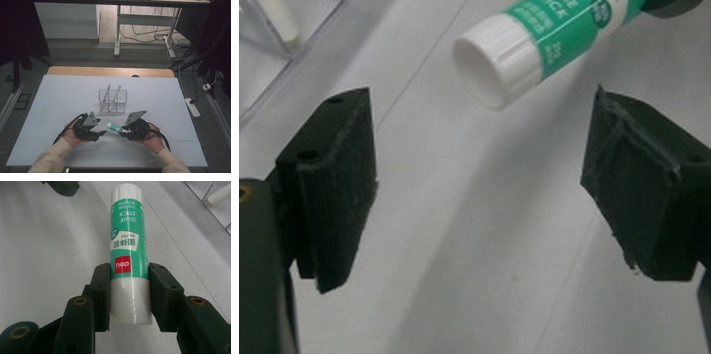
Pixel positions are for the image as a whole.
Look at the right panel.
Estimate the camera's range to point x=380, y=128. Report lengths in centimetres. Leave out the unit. 17.3
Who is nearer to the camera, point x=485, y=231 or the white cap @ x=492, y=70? white cap @ x=492, y=70
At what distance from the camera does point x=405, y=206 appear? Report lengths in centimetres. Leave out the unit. 15.9
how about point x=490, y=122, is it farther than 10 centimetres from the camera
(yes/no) Yes.
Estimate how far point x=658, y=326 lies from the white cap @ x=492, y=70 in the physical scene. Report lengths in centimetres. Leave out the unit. 9.9
